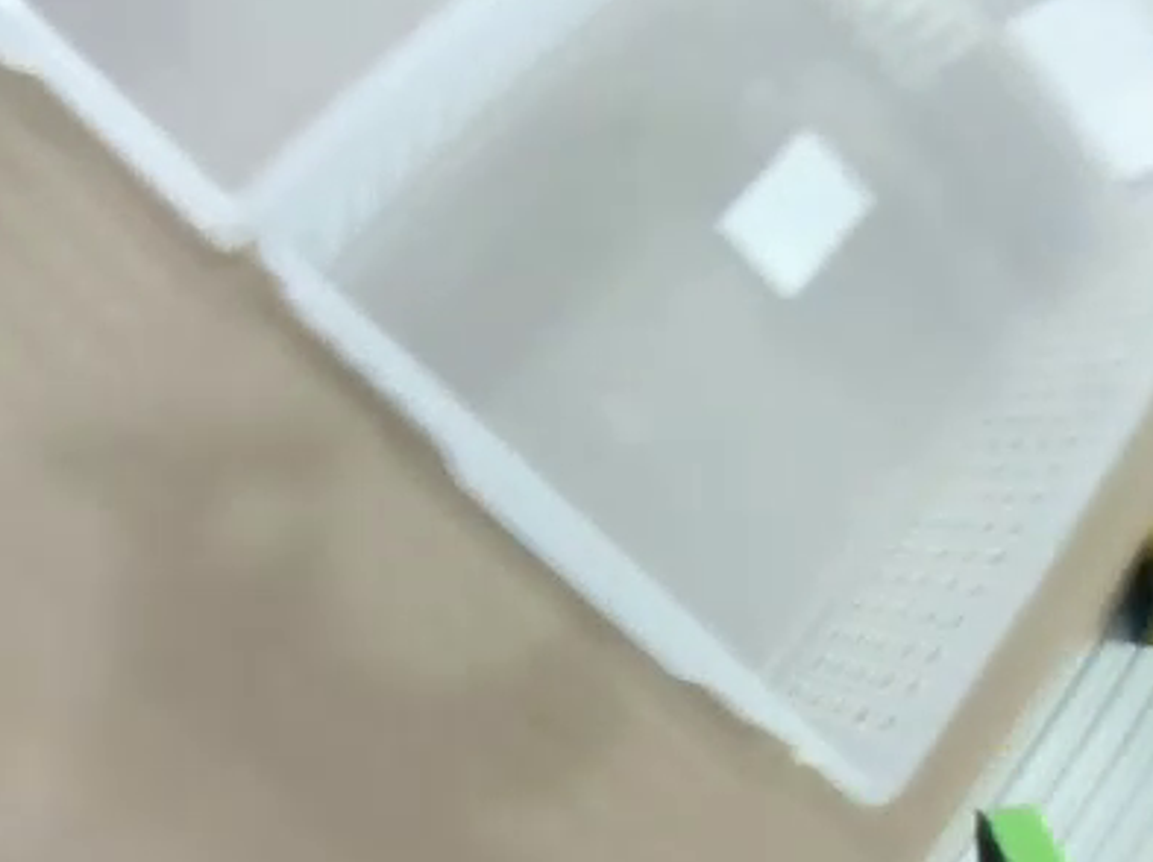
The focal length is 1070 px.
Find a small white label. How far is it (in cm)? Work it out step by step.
Pixel: (808, 203)
Edges: (760, 176), (835, 251)
Span in pixels = sqrt((835 - 760)^2 + (251 - 176)^2) = 106 px
True span ≈ 3.6 cm
Distance = focal length * true span / span in pixels = 1070 * 3.6 / 106 = 36.3 cm
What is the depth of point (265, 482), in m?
0.281
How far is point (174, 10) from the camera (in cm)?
25.9
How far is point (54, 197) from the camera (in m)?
0.253
